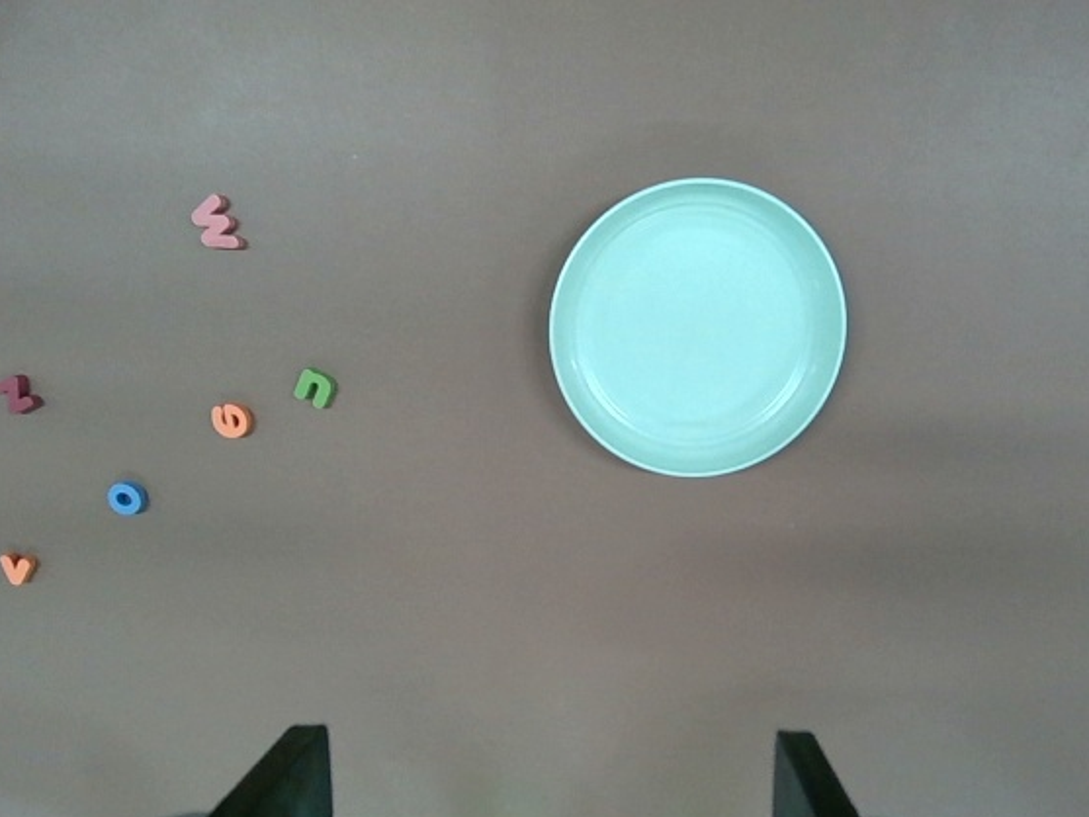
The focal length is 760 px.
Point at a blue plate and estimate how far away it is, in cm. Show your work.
Pixel: (696, 327)
Opposite edges: (591, 433), (803, 221)
Apparent size = sqrt((803 - 591)^2 + (433 - 221)^2) = 300 px
Actual size ≈ 19.7 cm
Depth = focal length * actual size / apparent size = 760 * 19.7 / 300 = 49.9 cm
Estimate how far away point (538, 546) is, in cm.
58.4
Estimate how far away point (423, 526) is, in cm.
58.1
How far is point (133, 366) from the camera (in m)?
0.55
